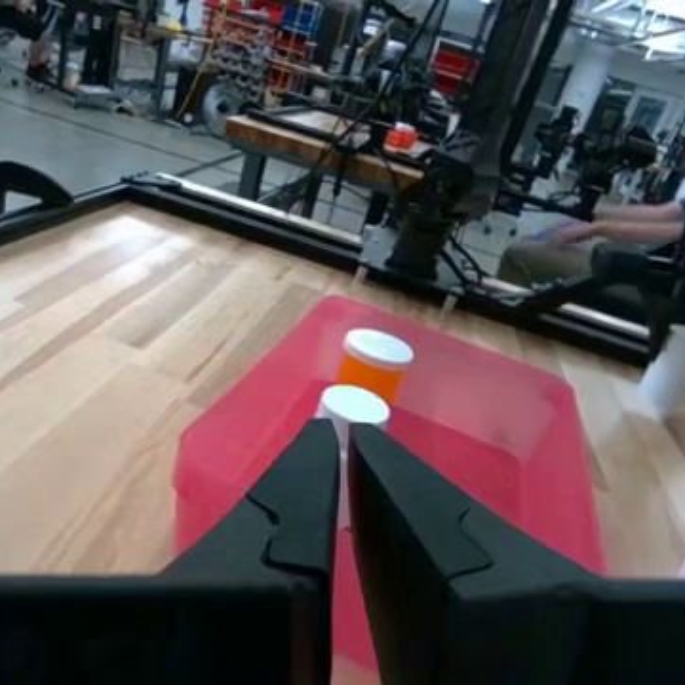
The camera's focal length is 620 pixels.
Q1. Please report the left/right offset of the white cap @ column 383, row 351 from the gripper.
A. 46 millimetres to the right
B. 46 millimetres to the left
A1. A

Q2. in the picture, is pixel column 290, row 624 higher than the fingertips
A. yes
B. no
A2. B

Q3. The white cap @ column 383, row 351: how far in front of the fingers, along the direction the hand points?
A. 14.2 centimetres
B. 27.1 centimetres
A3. B

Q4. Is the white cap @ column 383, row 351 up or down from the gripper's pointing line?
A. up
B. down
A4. B

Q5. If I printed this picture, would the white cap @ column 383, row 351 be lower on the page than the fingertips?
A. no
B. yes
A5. A

